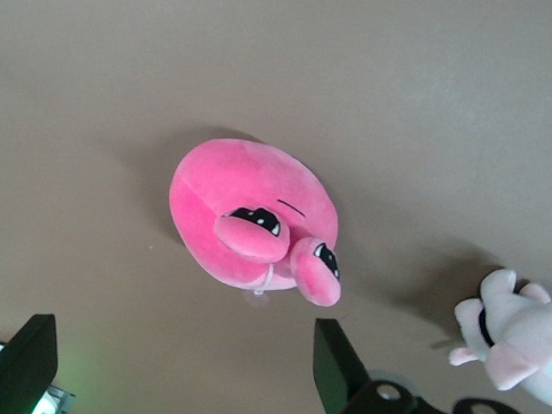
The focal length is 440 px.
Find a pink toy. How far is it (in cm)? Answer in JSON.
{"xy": [256, 219], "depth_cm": 37.1}
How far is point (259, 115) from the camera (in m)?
0.516
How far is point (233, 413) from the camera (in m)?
0.650
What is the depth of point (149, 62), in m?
0.501
